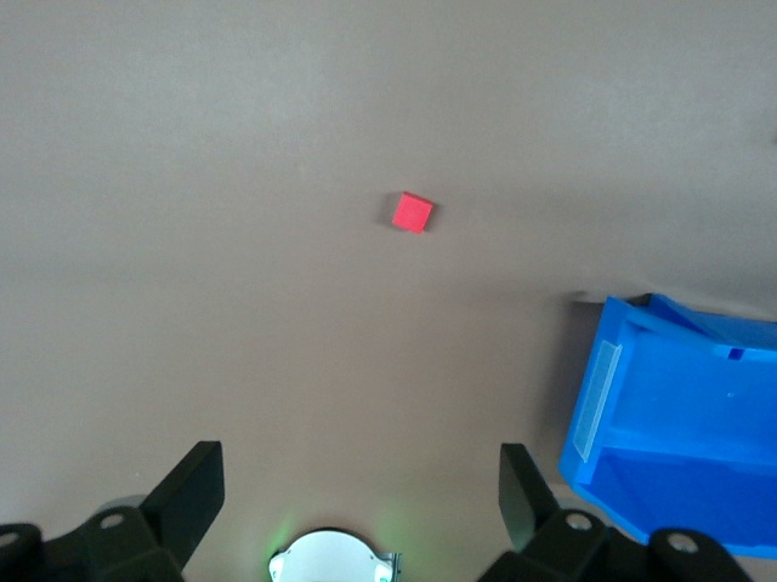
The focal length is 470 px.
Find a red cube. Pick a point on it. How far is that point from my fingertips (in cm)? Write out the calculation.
Where the fingertips would meet: at (362, 473), depth ≈ 16.4 cm
Red cube: at (414, 211), depth ≈ 52.0 cm
Ahead = object depth − fingertip depth = 52.0 − 16.4 = 35.6 cm
Right of the fingertips ≈ 3.5 cm
Down from the fingertips ≈ -15.6 cm
Distance = √(ahead² + right² + down²) = √(35.6² + 3.5² + (-15.6)²) = 39.0 cm
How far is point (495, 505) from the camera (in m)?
0.66
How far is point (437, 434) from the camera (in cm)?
63.1
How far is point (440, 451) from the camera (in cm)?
63.9
